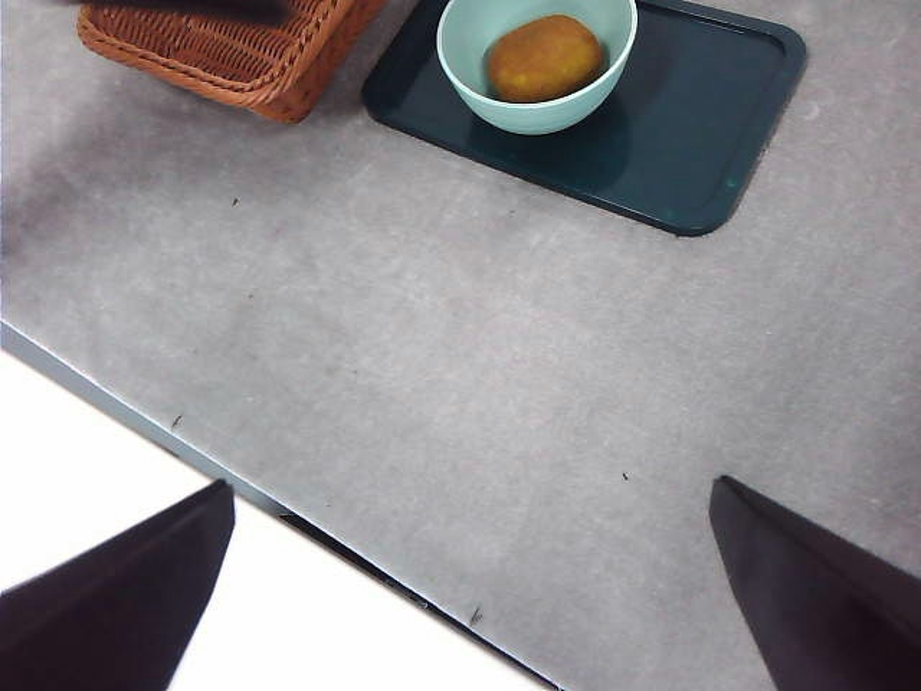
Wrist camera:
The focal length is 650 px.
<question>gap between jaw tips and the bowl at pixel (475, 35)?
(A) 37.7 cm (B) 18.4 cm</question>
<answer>(A) 37.7 cm</answer>
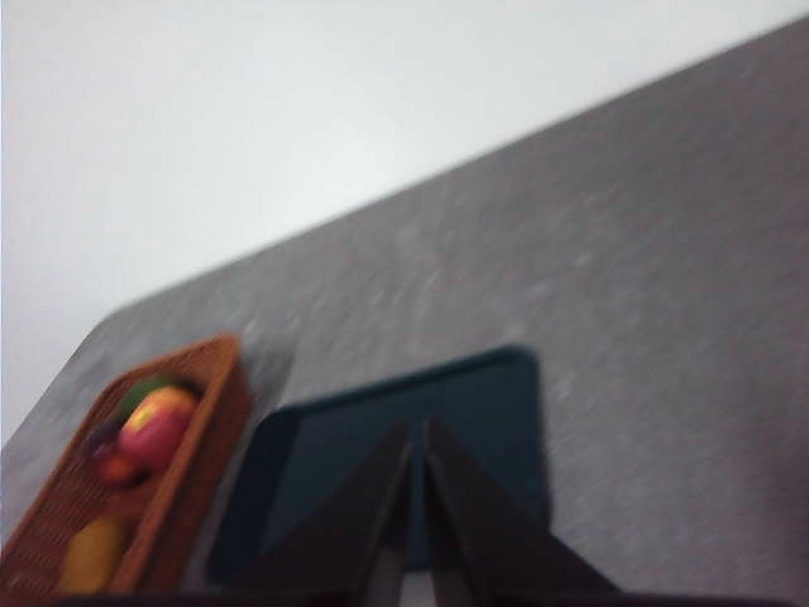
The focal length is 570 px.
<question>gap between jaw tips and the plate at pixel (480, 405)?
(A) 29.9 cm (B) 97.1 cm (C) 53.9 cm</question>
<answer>(A) 29.9 cm</answer>
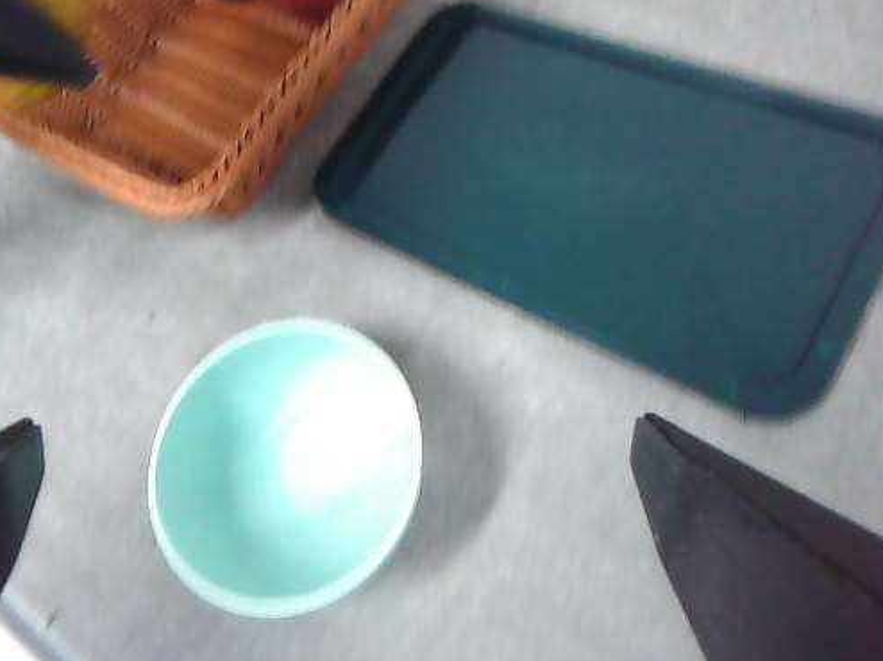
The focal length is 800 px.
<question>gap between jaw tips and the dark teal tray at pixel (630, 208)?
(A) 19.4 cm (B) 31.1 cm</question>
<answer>(B) 31.1 cm</answer>
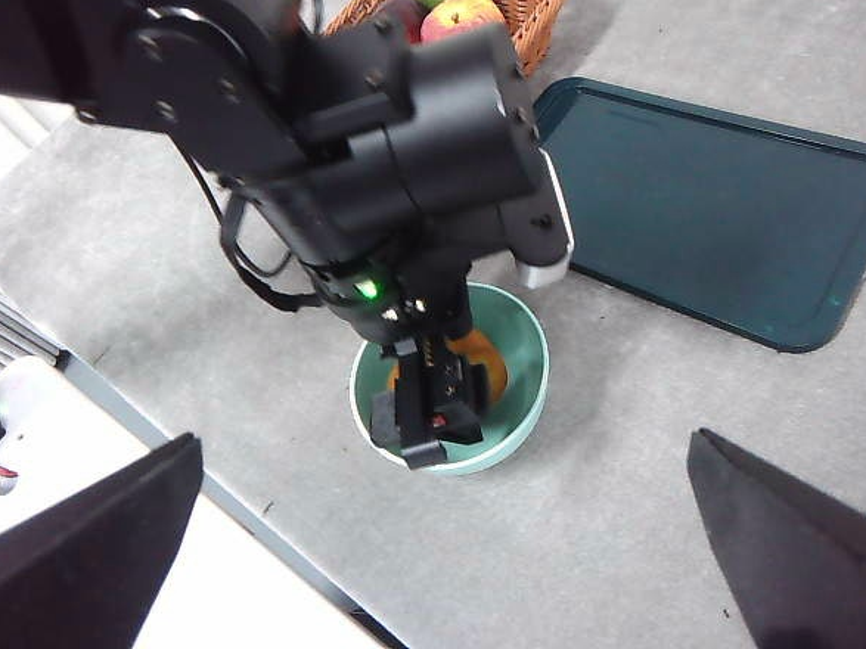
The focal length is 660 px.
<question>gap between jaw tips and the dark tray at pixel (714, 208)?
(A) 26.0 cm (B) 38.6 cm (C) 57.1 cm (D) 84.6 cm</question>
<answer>(B) 38.6 cm</answer>
